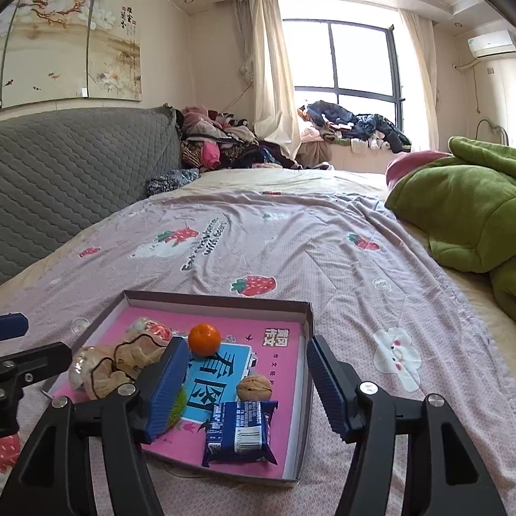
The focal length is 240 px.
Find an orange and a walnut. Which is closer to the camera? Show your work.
Orange: pixel (204, 337), depth: about 27.0 cm
Walnut: pixel (255, 387), depth: about 21.0 cm
Comparison: 21.0 < 27.0
Closer: walnut
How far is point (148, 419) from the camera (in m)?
0.060
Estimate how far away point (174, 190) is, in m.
1.212
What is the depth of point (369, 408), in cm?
6.4
